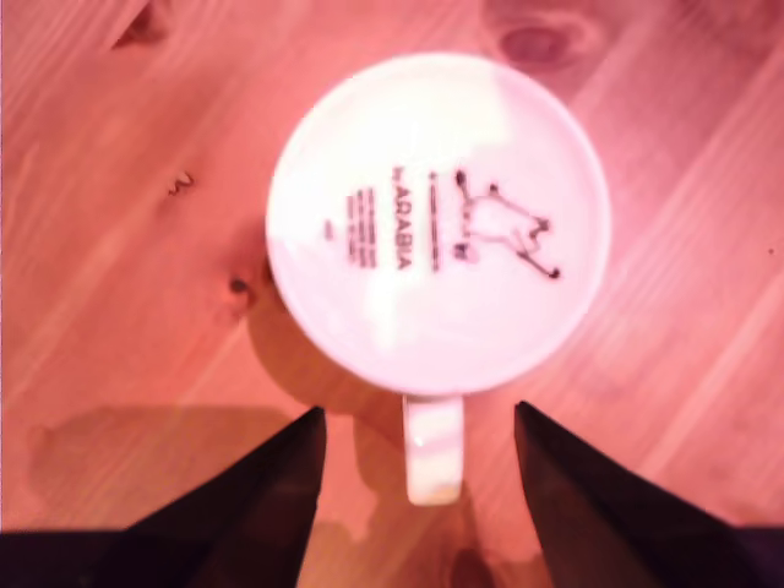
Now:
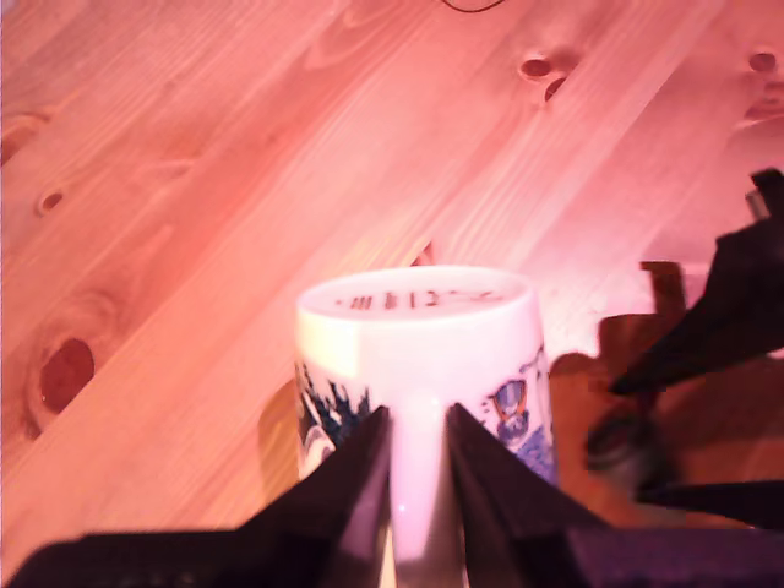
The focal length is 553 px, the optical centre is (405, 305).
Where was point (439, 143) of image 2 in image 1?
out of view
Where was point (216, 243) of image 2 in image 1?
out of view
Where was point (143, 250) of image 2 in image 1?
out of view
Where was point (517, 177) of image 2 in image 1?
out of view
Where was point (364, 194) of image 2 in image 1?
out of view
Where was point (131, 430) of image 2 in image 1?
out of view
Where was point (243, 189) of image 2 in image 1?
out of view
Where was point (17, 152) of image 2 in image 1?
out of view
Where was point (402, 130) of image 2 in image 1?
out of view
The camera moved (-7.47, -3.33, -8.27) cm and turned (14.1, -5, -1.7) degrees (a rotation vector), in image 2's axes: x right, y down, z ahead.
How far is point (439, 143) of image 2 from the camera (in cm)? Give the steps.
In image 1: out of view, so can't triangulate
Depth by eye ~ 31.7 cm
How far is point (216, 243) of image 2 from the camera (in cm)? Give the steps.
In image 1: out of view, so can't triangulate
Depth by eye ~ 30.6 cm
